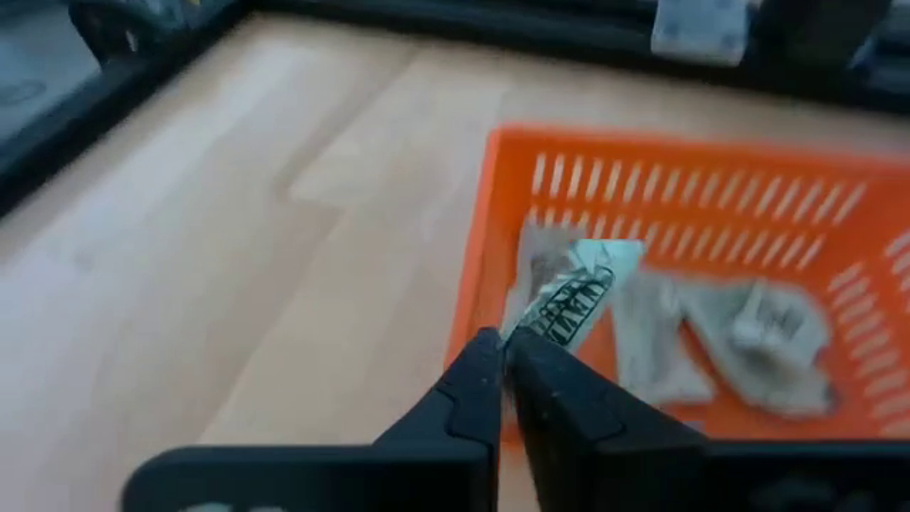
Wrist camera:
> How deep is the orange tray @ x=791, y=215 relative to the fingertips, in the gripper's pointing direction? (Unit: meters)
Estimated 0.066 meters.
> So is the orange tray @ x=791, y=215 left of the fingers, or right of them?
Right.
